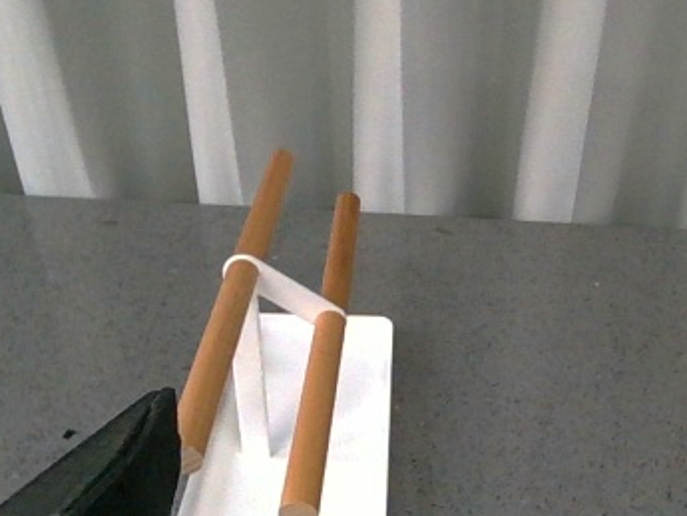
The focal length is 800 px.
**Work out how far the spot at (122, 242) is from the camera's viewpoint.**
It's about 67.0 cm away.

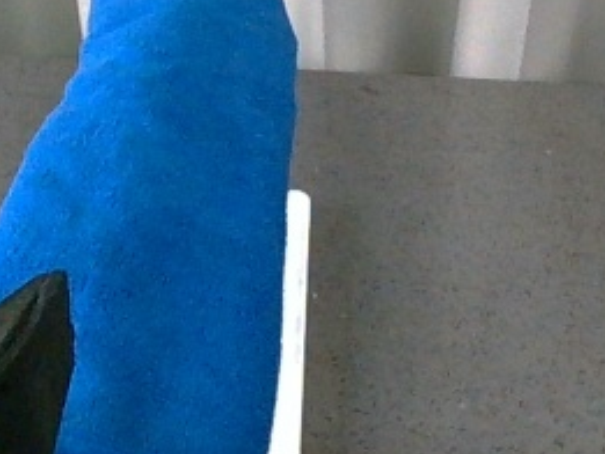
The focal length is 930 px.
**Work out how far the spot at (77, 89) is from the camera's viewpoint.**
It's about 37.7 cm away.

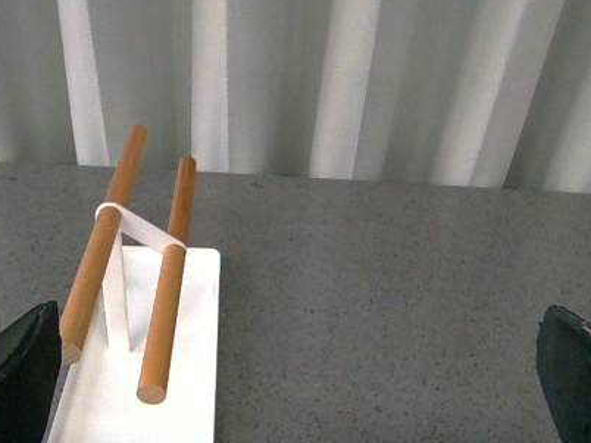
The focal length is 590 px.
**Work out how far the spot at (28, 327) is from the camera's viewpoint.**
It's about 8.6 cm away.

